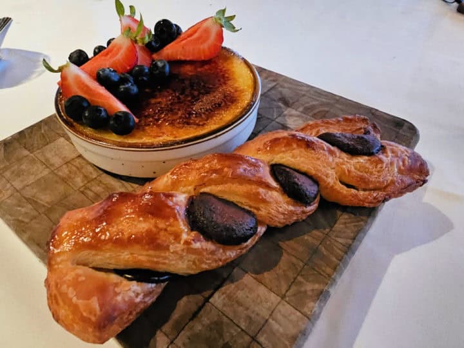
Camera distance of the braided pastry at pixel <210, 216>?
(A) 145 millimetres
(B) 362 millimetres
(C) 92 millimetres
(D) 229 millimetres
D

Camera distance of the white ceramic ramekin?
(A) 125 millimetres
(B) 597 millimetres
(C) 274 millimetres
C

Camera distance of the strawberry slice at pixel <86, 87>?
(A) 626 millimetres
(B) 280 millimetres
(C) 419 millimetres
B

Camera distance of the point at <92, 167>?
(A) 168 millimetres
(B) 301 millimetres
B

